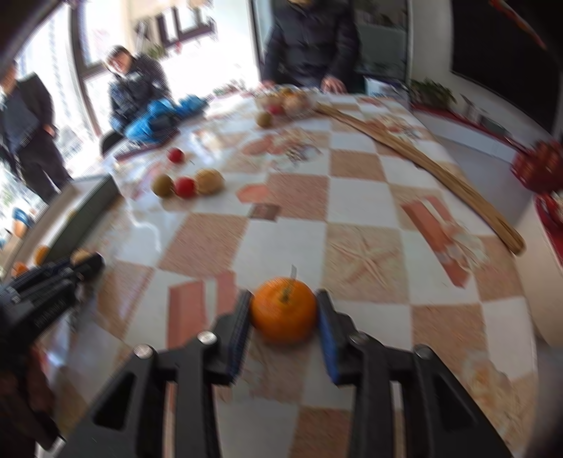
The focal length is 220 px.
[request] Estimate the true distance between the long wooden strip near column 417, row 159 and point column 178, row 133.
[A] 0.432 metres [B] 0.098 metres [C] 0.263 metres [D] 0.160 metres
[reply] A
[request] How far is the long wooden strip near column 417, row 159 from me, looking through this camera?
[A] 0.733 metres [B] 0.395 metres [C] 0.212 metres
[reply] C
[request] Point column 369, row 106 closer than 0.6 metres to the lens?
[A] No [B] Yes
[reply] B
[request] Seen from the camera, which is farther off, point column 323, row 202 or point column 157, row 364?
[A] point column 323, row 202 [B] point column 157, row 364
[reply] A
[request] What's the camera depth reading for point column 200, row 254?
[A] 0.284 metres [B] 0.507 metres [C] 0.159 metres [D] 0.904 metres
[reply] C
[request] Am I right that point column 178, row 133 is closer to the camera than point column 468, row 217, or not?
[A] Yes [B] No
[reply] B
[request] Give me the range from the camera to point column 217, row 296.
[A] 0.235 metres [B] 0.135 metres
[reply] B
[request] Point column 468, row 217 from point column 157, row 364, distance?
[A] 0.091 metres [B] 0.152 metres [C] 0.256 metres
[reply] C
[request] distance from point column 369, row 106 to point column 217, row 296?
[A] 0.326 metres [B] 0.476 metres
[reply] B
